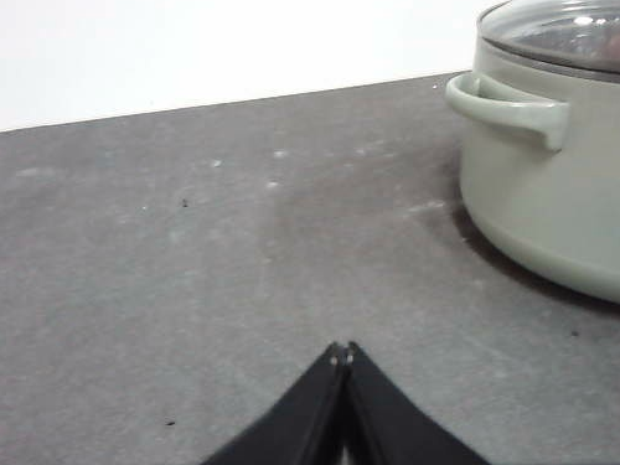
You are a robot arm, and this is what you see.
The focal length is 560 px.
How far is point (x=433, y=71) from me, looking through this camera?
approx. 778 mm

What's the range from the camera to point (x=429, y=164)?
approx. 511 mm

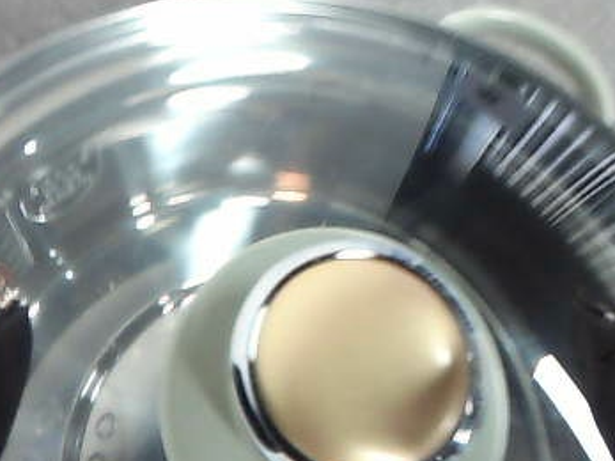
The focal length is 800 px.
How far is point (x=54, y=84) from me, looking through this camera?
approx. 220 mm

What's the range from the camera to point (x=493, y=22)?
approx. 271 mm

